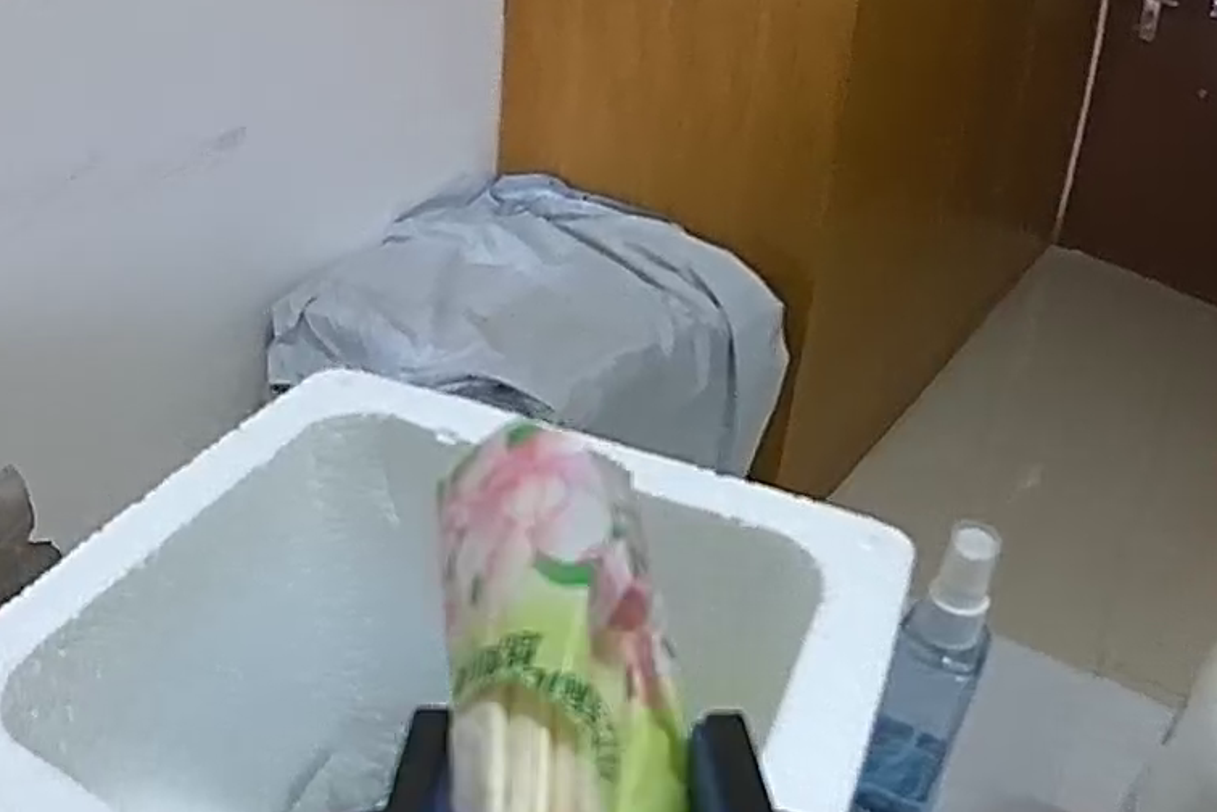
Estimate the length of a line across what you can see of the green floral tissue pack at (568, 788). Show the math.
True size ≈ 2.4 cm
Edges: (452, 789), (685, 787)
Apparent size = √((685 − 452)² + (789 − 787)²) = 233 px
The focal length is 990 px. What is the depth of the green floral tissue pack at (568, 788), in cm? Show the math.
Distance = focal length × true size ÷ apparent size = 990 × 2.4 ÷ 233 = 10.2 cm
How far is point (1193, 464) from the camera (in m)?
2.096
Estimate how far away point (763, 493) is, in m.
0.249
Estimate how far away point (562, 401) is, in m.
1.123
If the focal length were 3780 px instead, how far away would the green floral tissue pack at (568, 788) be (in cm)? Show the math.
Distance = focal length × true size ÷ apparent size = 3780 × 2.4 ÷ 233 = 38.9 cm
